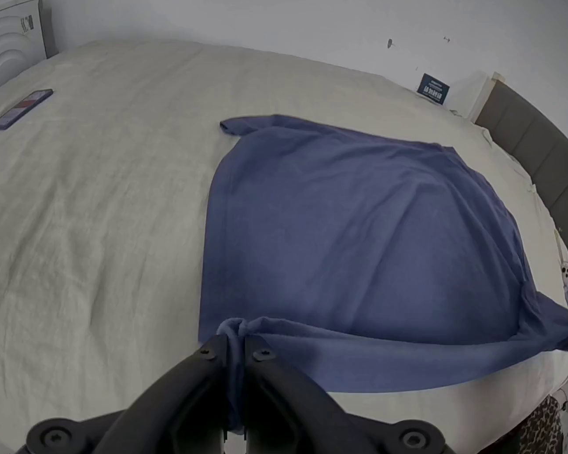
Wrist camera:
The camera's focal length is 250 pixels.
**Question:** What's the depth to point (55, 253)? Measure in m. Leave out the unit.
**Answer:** 0.167

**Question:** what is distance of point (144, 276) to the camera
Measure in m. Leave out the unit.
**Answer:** 0.187

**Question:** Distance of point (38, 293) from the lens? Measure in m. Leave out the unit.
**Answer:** 0.140

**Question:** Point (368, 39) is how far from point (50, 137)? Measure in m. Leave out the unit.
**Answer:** 1.162

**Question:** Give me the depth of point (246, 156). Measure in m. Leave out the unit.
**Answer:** 0.292

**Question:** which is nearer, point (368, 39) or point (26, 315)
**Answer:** point (26, 315)

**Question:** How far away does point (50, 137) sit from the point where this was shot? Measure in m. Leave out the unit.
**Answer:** 0.255

